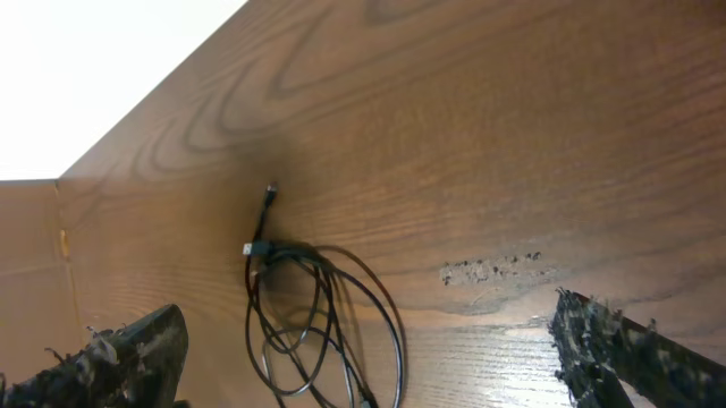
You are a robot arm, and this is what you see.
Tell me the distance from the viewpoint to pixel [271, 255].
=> 40.3 cm
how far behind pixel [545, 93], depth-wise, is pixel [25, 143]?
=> 44.5 cm
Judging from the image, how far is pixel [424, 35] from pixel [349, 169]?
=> 12.3 cm
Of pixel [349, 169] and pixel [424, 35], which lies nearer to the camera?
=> Pixel [424, 35]
